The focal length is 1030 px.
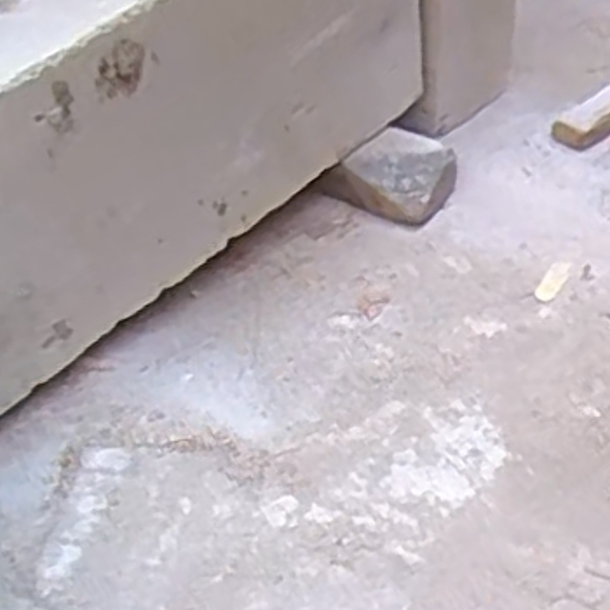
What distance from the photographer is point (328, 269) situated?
762 mm

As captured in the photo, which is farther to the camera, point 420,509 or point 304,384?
point 304,384

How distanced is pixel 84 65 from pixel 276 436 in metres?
0.252

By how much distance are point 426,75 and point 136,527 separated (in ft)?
1.393

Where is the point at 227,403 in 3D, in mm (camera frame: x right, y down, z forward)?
(-51, 65, 675)

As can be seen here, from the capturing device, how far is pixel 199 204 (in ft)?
2.305

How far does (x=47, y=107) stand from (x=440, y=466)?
312 mm

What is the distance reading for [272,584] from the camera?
22.74 inches

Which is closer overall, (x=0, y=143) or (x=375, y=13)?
(x=0, y=143)

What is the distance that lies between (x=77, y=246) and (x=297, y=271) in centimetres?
18.3

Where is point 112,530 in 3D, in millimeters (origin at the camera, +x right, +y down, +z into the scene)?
(-115, 135, 611)

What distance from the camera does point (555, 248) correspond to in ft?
2.472

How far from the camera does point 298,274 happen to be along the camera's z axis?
0.760m

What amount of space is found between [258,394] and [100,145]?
18.9 centimetres

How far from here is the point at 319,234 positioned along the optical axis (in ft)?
2.590

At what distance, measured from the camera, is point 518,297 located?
2.370 feet

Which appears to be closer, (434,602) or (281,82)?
(434,602)

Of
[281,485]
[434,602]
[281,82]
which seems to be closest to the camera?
[434,602]

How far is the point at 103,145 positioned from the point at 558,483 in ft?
1.111

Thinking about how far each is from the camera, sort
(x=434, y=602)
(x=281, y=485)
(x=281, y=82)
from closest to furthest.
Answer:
(x=434, y=602) < (x=281, y=485) < (x=281, y=82)

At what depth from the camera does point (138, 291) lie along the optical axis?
0.699 meters

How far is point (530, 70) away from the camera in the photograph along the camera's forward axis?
92.6cm

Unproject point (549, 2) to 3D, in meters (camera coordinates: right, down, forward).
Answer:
(0.234, -0.289, 1.005)
